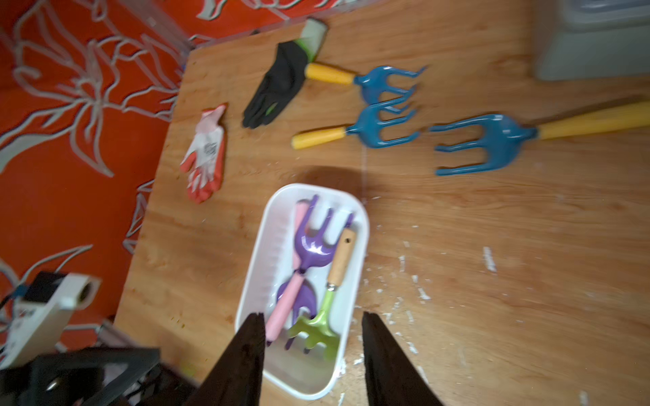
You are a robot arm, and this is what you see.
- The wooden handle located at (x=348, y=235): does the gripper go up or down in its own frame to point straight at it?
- The gripper should go down.
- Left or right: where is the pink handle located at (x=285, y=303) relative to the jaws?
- Left, that's it.
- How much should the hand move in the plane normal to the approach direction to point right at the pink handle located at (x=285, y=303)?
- It's 5.3 cm left and 20.3 cm down in the gripper's frame.
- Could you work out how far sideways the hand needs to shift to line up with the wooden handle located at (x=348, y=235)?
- It's 4.2 cm right.
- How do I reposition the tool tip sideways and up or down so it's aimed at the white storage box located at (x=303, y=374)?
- Move 2.2 cm left and 24.3 cm down.
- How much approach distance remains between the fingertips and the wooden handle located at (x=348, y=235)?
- Around 22.0 cm to go.
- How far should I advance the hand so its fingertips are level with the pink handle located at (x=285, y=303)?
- Roughly 18.4 cm ahead of the tips.
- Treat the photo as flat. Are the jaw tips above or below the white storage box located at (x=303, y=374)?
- The jaw tips appear above the white storage box located at (x=303, y=374) in the photo.
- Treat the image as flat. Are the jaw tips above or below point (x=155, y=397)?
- In the image, the jaw tips are above point (x=155, y=397).
